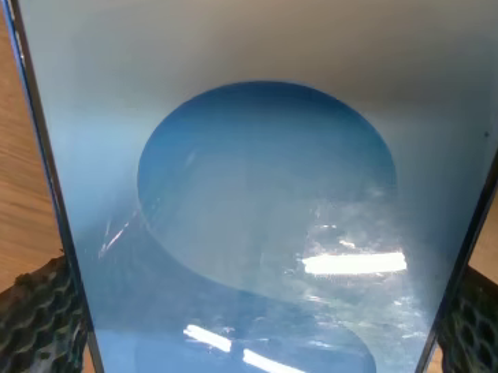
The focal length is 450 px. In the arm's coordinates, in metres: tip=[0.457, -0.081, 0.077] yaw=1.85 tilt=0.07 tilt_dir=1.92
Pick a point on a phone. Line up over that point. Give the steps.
Phone: pixel (285, 33)
Going straight down, the gripper lands at: (267, 284)
Gap right in the picture ≈ 0.002 m
Gap up in the picture ≈ 0.057 m
Picture right, in the arm's axes = (cos(yaw), sin(yaw)) = (cos(1.85), sin(1.85)) = (-0.276, 0.961)
Picture up, in the arm's axes = (-sin(yaw), cos(yaw)) = (-0.961, -0.276)
Move = gap right · picture right + gap up · picture up = 0.002 · (-0.276, 0.961) + 0.057 · (-0.961, -0.276) = (-0.055, -0.014) m
Goal = tip + move = (0.457, -0.081) + (-0.055, -0.014) = (0.402, -0.095) m
Length of the move = √((-0.055)² + (-0.014)²) = 0.057 m
Already lined up (within 0.02 m)? 0.057 ≥ 0.02, so no
